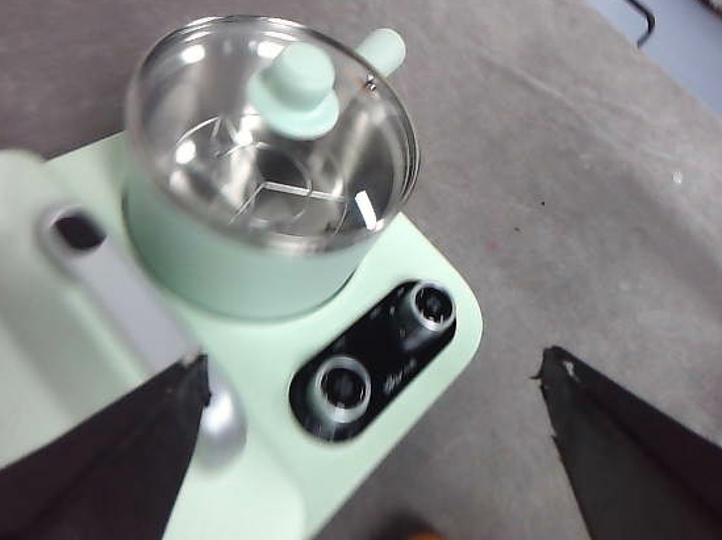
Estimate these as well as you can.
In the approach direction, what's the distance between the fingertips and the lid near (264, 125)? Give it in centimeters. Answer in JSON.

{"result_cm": 19.6}

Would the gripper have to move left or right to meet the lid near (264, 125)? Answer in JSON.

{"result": "left"}

